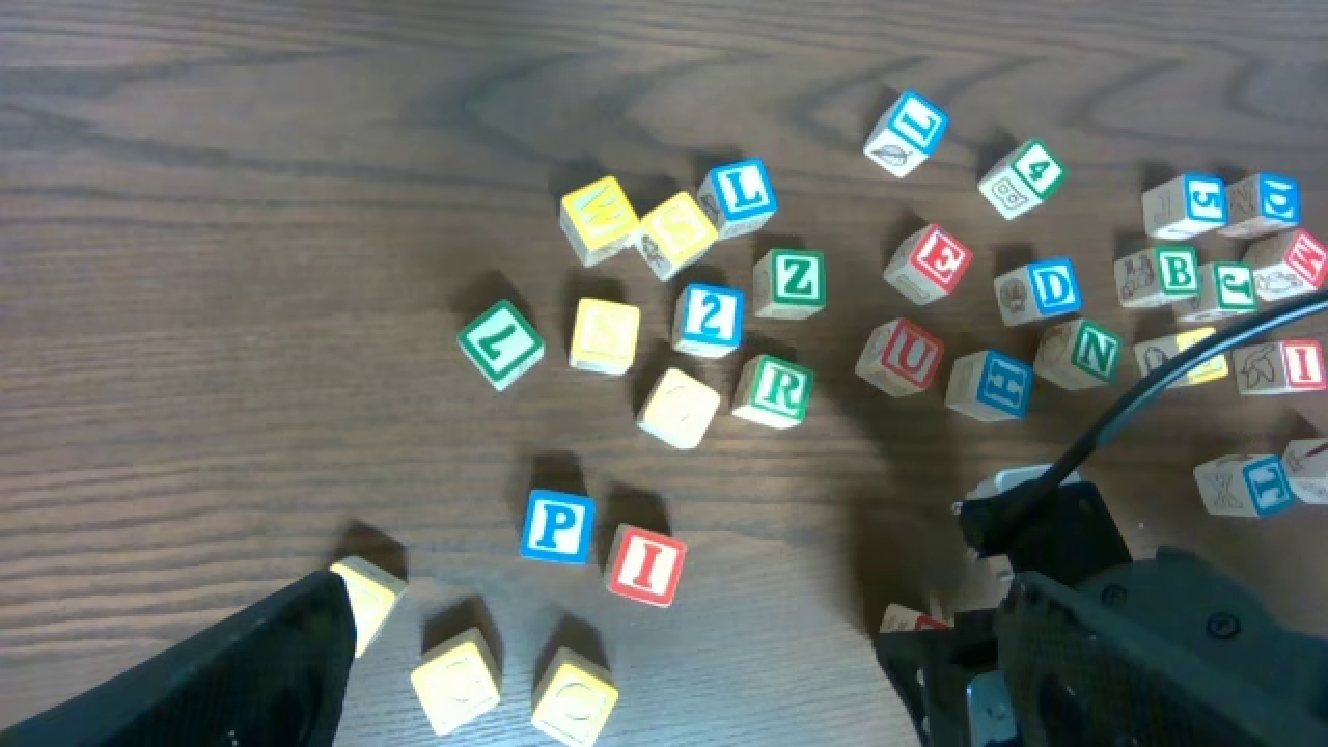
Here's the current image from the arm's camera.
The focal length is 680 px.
the blue block at pixel 561,511 distance from lens	31.1 cm
the blue block at pixel 561,511 width	3.0 cm
camera range to the yellow block at pixel 453,681	29.1 cm
object width the cube at pixel 928,262	3.7 cm
the cube at pixel 928,262 depth estimate	36.9 cm
